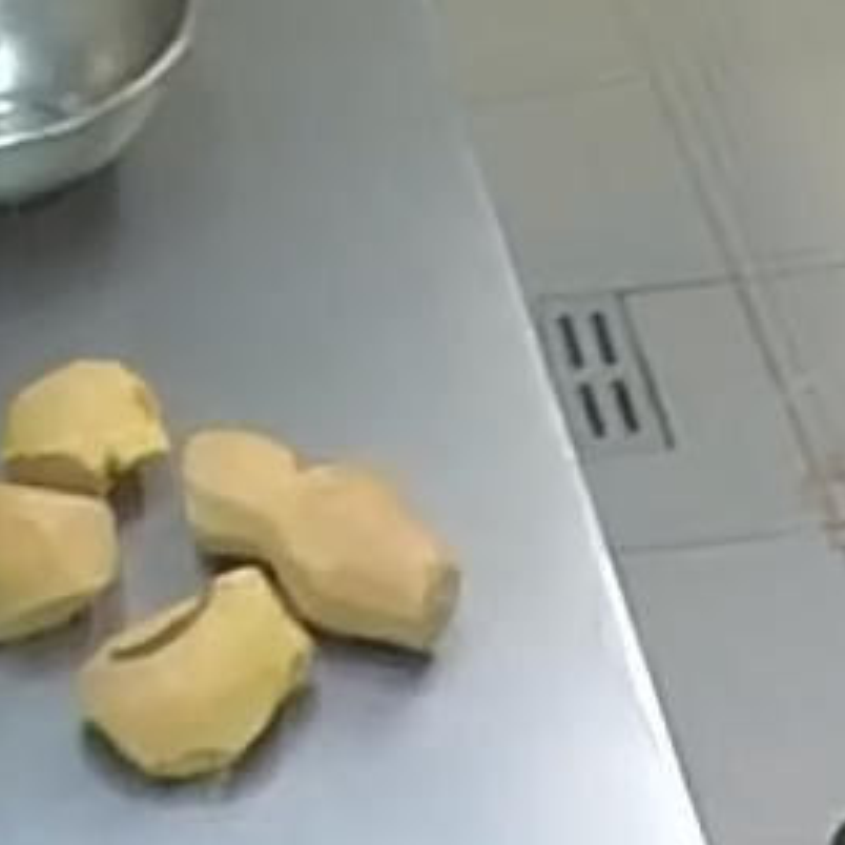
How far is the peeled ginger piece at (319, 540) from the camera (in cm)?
61.5
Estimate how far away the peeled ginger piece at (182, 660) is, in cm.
58.3
